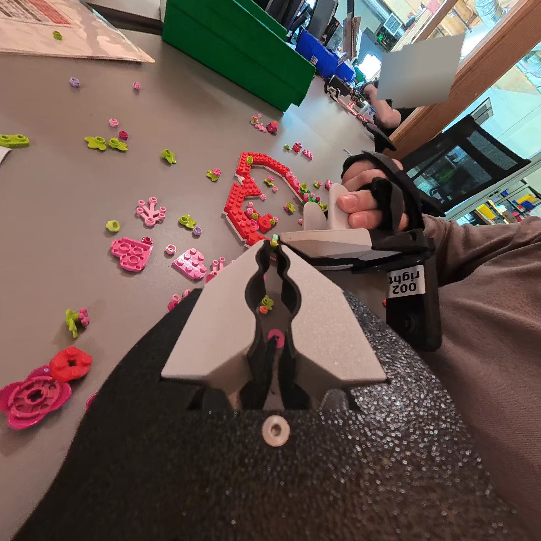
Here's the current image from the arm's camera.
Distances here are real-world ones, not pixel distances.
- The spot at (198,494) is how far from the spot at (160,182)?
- about 0.233 m
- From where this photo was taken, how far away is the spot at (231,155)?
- about 0.314 m
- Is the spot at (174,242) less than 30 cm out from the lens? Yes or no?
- yes
